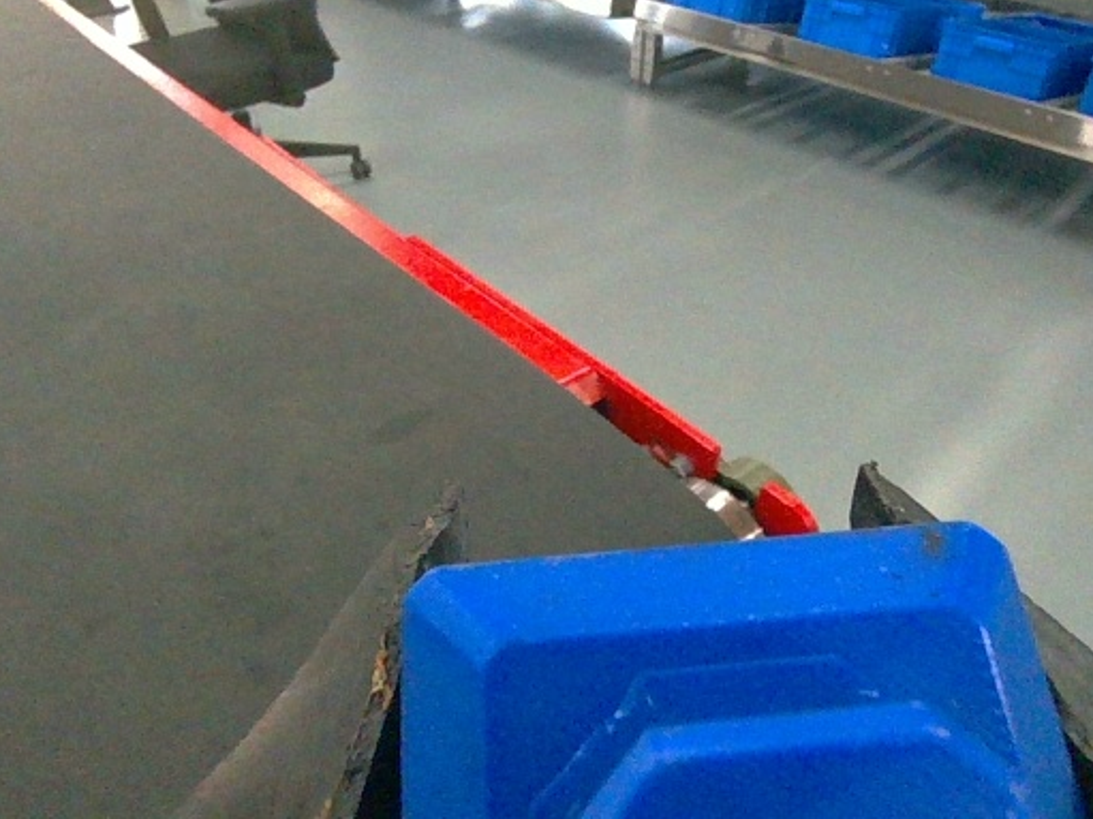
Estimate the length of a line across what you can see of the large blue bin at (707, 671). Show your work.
Physical span: about 4.7 cm
Edges: (405, 671), (1042, 671)
Apparent span = 1042 - 405 = 637 px
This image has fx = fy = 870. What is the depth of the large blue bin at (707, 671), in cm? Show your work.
Depth = focal length * physical span / apparent span = 870 * 4.7 / 637 = 6.4 cm
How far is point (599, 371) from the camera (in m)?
0.56
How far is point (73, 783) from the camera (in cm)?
32.8
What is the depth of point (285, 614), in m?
0.40
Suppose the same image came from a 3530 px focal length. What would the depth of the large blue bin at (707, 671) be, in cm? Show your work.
Depth = focal length * physical span / apparent span = 3530 * 4.7 / 637 = 26.0 cm
